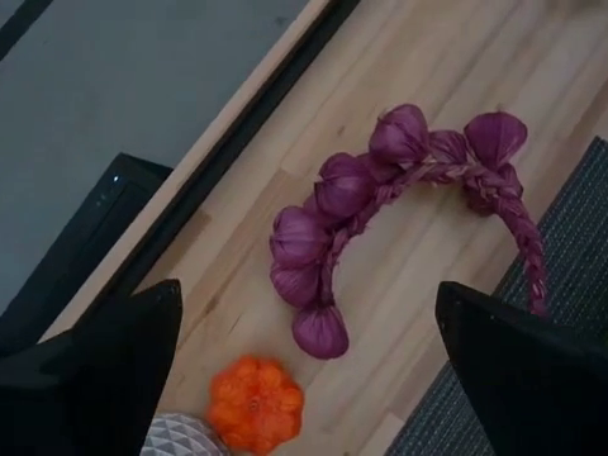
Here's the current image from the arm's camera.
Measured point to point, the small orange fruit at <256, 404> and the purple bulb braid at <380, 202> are 7.3 inches apart.
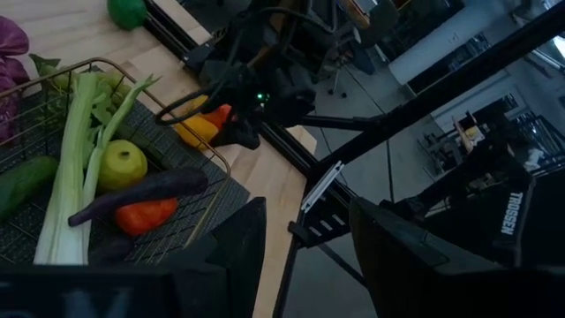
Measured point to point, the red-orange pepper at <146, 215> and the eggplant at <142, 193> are 1.8 inches apart.
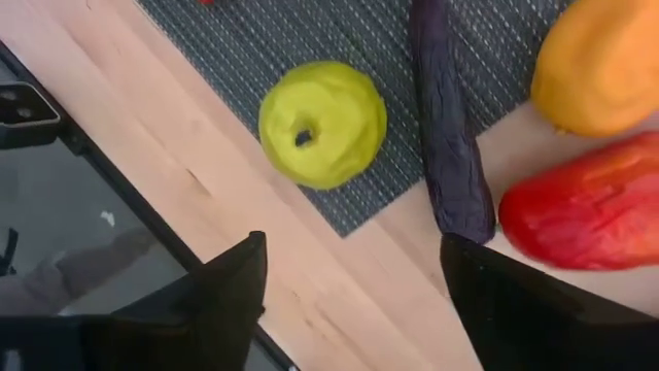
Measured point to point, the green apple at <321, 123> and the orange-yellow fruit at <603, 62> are 4.9 inches apart.
